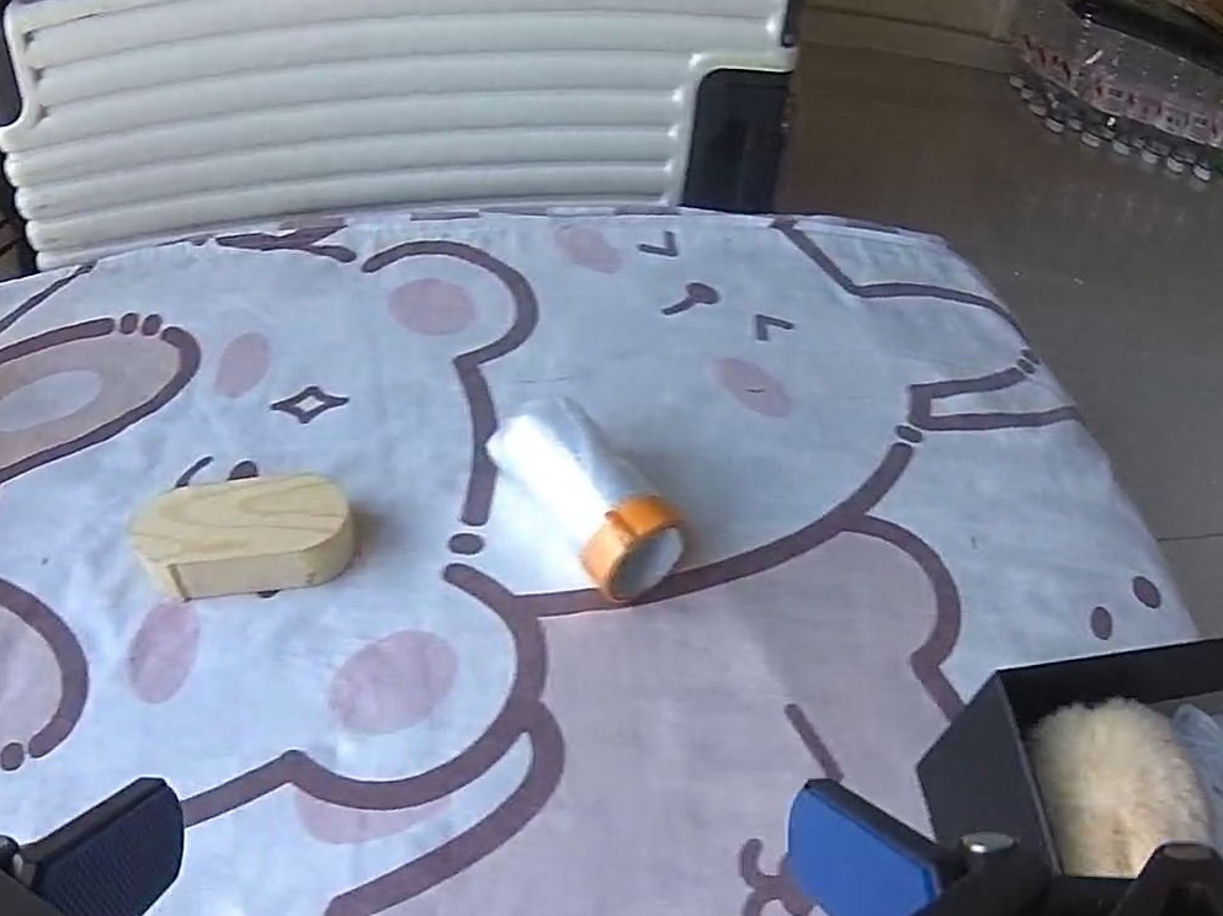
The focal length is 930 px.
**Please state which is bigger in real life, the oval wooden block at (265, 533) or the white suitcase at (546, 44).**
The white suitcase.

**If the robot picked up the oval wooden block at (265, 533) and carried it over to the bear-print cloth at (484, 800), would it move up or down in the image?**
Down.

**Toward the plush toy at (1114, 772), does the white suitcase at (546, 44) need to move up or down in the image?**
Down.

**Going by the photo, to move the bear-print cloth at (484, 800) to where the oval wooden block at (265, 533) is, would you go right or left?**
Left.

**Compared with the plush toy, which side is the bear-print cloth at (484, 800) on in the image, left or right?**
Left.

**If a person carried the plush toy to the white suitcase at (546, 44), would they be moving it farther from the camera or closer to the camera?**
Farther.

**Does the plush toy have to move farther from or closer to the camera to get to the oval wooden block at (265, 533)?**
Farther.

